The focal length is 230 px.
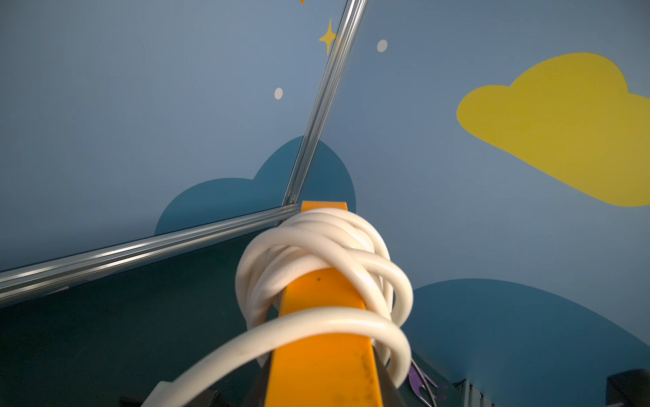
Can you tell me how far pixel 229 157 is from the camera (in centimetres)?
53.4

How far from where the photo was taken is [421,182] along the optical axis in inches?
21.76

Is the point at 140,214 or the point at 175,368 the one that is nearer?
the point at 175,368

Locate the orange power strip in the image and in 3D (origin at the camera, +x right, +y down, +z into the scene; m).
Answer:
[323,370], at (0.001, 0.043, 0.070)

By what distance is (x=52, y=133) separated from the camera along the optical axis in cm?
30.3

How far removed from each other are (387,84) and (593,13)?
33.1 centimetres

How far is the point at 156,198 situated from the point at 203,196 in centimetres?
9.8

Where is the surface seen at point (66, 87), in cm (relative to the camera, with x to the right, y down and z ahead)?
(-32.1, -15.7, 28.9)

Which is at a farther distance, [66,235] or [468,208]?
[468,208]

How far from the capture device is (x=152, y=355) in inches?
15.00

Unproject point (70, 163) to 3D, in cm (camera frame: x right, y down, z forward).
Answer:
(-36.7, -7.8, 33.4)

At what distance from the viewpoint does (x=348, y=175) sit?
0.651 m

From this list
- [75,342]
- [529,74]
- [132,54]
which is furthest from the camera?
[529,74]

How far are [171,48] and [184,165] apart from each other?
0.630 feet

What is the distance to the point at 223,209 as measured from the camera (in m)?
0.607

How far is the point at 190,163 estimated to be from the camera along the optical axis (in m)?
0.470

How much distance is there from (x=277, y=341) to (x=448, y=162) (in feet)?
1.833

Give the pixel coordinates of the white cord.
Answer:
(317, 247)

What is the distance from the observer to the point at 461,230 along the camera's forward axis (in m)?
0.528
